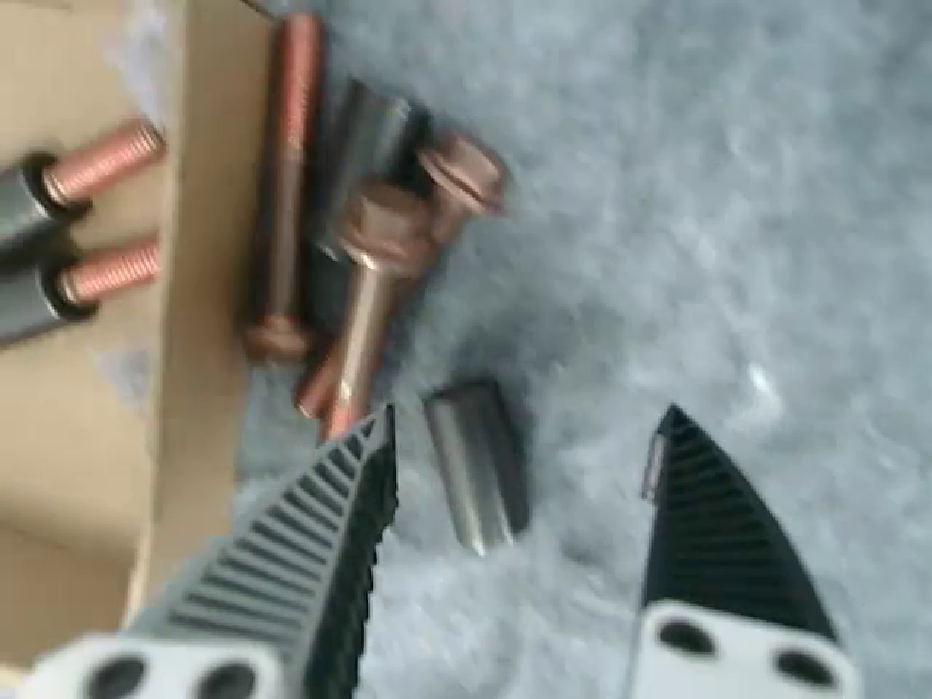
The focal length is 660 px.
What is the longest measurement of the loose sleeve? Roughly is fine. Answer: 39 mm
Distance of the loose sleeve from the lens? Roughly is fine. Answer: 150 mm
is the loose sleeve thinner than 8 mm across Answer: No
